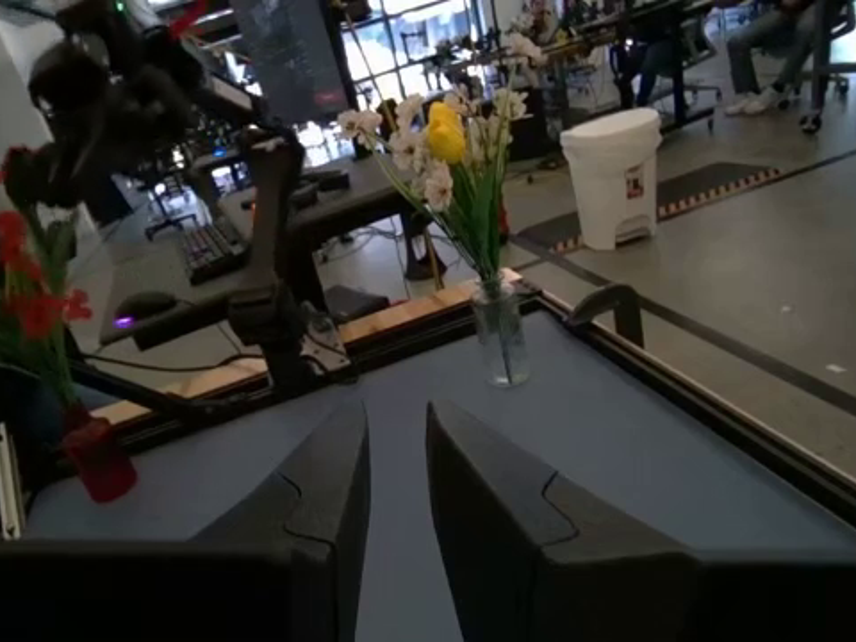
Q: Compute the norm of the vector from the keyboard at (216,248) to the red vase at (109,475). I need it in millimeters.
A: 657 millimeters
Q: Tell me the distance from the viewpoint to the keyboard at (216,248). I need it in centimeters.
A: 125.6 centimeters
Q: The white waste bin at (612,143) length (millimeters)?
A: 620 millimeters
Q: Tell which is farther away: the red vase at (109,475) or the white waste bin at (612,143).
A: the white waste bin
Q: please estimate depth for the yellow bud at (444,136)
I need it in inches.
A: 20.4 inches
